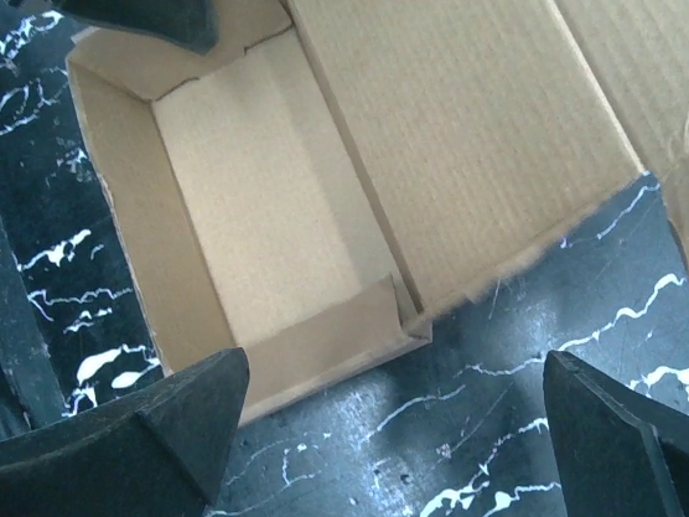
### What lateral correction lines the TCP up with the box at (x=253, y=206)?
7.3cm to the left

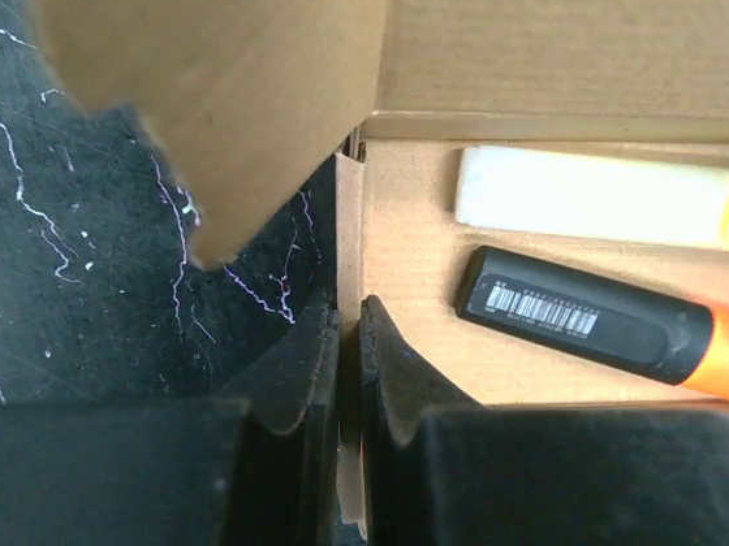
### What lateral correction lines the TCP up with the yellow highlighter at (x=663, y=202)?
8.5cm to the right

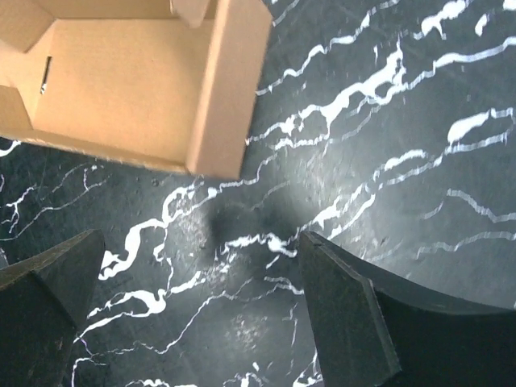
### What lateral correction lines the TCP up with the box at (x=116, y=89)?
6.2cm to the left

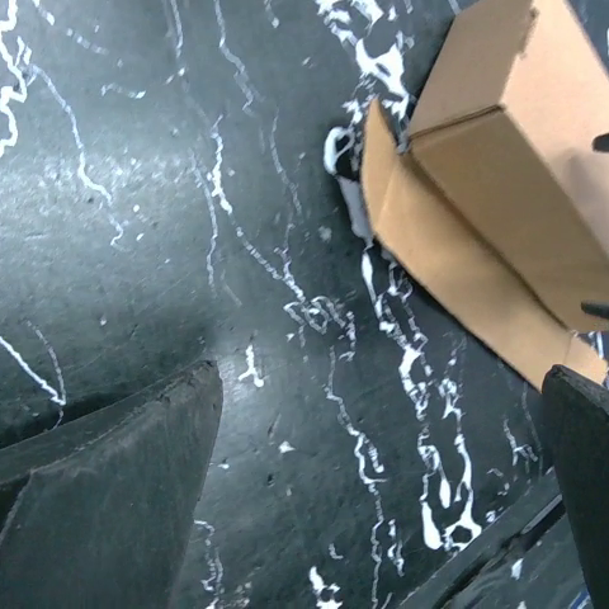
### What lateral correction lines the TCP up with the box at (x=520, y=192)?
6.3cm to the right

